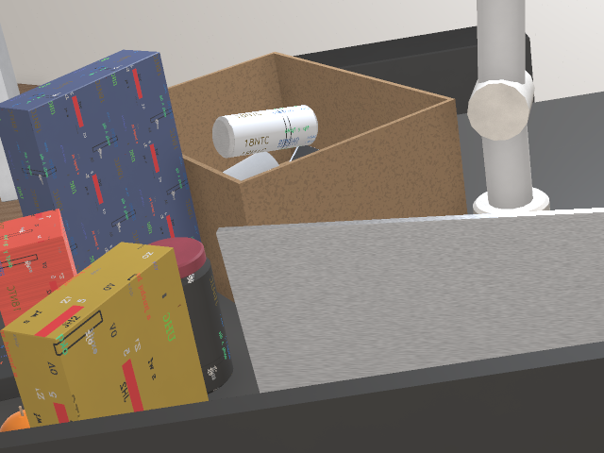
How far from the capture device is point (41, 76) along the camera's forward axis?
5.379 metres

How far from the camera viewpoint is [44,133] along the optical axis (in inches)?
43.71

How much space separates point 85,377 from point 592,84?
302.4 centimetres

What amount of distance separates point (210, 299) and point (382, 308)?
0.726ft

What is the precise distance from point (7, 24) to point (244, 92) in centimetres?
406.4

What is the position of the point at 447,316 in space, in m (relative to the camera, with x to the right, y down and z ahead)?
(0.122, 0.076, 0.933)

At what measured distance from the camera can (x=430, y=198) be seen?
52.28 inches

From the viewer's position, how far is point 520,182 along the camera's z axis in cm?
131.4

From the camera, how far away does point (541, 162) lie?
60.16 inches

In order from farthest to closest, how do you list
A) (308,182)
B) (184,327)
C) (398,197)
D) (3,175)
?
(3,175) > (398,197) > (308,182) > (184,327)

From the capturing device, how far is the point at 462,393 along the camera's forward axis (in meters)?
0.740

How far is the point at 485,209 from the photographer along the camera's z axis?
52.59 inches

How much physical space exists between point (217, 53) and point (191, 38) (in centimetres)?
14.6

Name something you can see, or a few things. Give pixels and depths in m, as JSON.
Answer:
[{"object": "can", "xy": [264, 130], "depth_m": 1.412}]

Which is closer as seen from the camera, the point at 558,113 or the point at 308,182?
the point at 308,182

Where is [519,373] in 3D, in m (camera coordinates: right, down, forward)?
(0.144, 0.097, 0.734)

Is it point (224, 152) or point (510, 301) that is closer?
point (510, 301)

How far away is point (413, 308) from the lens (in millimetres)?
936
